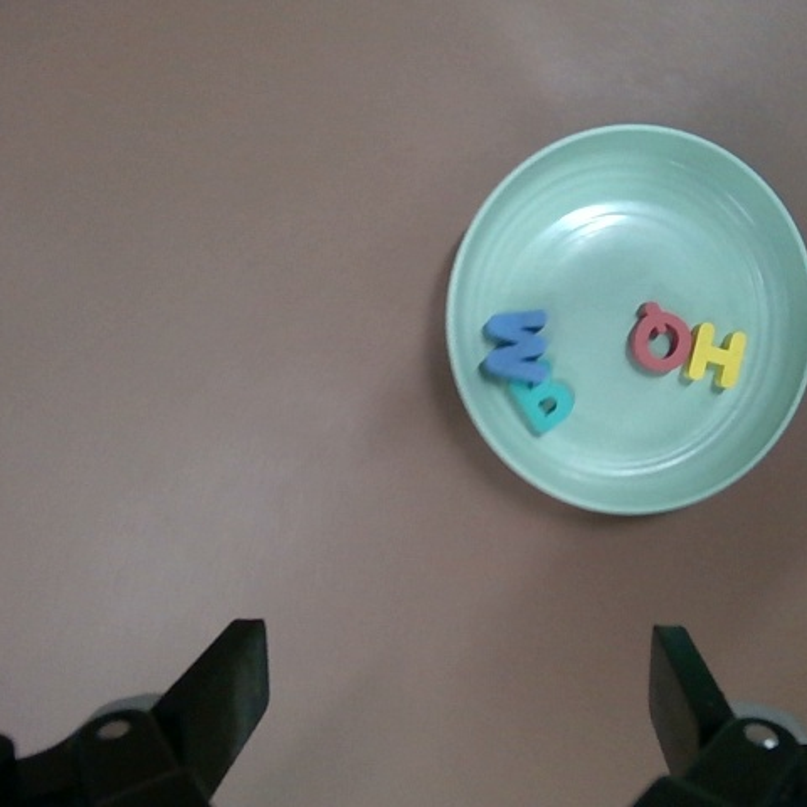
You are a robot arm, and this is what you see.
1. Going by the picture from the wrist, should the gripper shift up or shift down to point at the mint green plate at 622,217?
Up
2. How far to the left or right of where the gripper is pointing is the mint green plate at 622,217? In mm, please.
75 mm right
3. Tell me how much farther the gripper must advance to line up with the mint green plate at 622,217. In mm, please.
~204 mm
